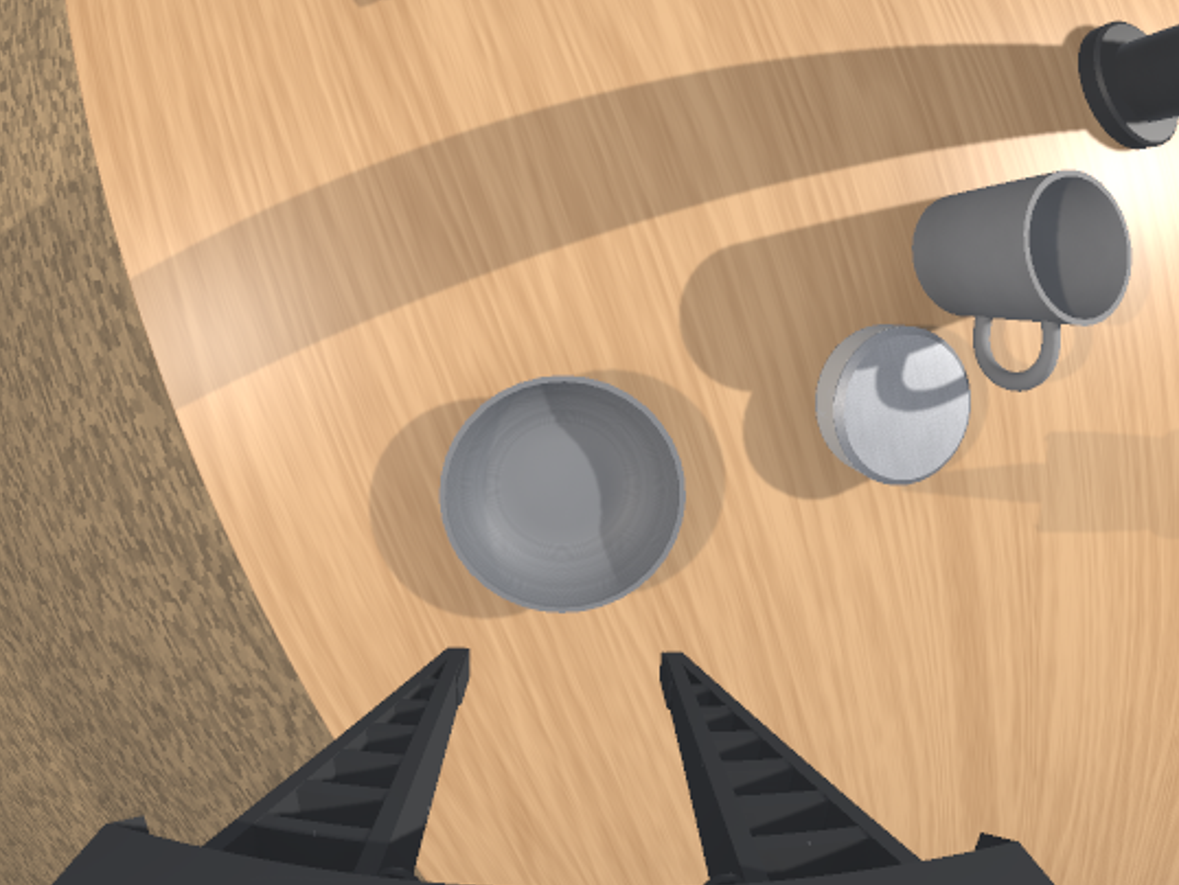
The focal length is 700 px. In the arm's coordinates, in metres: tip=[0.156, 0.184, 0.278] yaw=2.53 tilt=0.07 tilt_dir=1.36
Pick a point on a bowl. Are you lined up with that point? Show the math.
Bowl: pixel (562, 493)
Where the gripper would land: (558, 458)
Error right in the picture ≈ 0.002 m
Error up in the picture ≈ -0.019 m
Picture right, in the arm's axes = (cos(yaw), sin(yaw)) = (cos(2.53), sin(2.53)) = (-0.819, 0.574)
Picture up, in the arm's axes = (-sin(yaw), cos(yaw)) = (-0.574, -0.819)
Move = error right * picture right + error up * picture up = 0.002 * (-0.819, 0.574) + (-0.019) * (-0.574, -0.819) = (0.009, 0.017) m
Target = tip + move = (0.156, 0.184) + (0.009, 0.017) = (0.165, 0.201) m
Distance to move = sqrt(0.009^2 + 0.017^2) = 0.019 m
Lined up (within 0.02 m)? 0.019 < 0.02, so yes
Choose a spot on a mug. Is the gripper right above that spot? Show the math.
Mug: pixel (996, 270)
Where the gripper would land: (558, 458)
Error right in the picture ≈ 0.198 m
Error up in the picture ≈ 0.111 m
Picture right, in the arm's axes = (cos(yaw), sin(yaw)) = (cos(2.53), sin(2.53)) = (-0.819, 0.574)
Picture up, in the arm's axes = (-sin(yaw), cos(yaw)) = (-0.574, -0.819)
Move = error right * picture right + error up * picture up = 0.198 * (-0.819, 0.574) + 0.111 * (-0.574, -0.819) = (-0.226, 0.023) m
Target = tip + move = (0.156, 0.184) + (-0.226, 0.023) = (-0.070, 0.207) m
Distance to move = sqrt((-0.226)^2 + 0.023^2) = 0.227 m
Lined up (within 0.02 m)? 0.227 >= 0.02, so no
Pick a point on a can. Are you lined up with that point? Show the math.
Can: pixel (893, 404)
Where the gripper would land: (558, 458)
Error right in the picture ≈ 0.171 m
Error up in the picture ≈ 0.039 m
Picture right, in the arm's axes = (cos(yaw), sin(yaw)) = (cos(2.53), sin(2.53)) = (-0.819, 0.574)
Picture up, in the arm's axes = (-sin(yaw), cos(yaw)) = (-0.574, -0.819)
Move = error right * picture right + error up * picture up = 0.171 * (-0.819, 0.574) + 0.039 * (-0.574, -0.819) = (-0.162, 0.066) m
Target = tip + move = (0.156, 0.184) + (-0.162, 0.066) = (-0.006, 0.250) m
Distance to move = sqrt((-0.162)^2 + 0.066^2) = 0.175 m
Lined up (within 0.02 m)? 0.175 >= 0.02, so no
